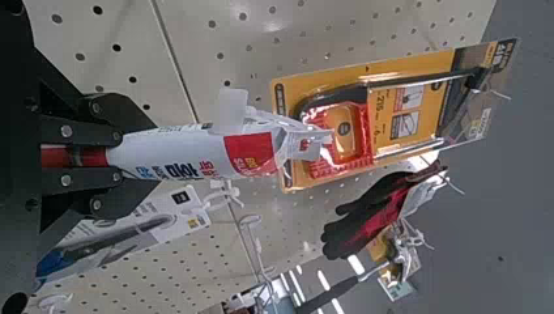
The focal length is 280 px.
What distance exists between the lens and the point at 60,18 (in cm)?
21.0

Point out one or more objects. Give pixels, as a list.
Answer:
- tube (196, 149)

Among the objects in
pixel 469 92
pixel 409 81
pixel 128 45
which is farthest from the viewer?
pixel 469 92

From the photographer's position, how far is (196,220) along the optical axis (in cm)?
27.3

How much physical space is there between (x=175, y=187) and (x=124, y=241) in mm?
78

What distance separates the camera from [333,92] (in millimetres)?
245

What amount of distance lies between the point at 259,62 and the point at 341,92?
0.095 m

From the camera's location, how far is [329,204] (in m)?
0.501

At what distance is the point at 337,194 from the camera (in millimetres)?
488

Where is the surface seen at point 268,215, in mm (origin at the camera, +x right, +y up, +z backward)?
(-16, -87, -450)

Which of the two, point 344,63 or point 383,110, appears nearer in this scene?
point 383,110

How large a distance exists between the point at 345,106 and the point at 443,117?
0.137 m

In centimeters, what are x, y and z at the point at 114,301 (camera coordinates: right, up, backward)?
(-25.3, -21.7, -43.2)

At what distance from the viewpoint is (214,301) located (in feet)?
1.817

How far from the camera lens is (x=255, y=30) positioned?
10.57 inches

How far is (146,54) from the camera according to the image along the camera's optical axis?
0.246 metres

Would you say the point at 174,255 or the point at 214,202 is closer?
the point at 214,202

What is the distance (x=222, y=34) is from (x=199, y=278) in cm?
39.8
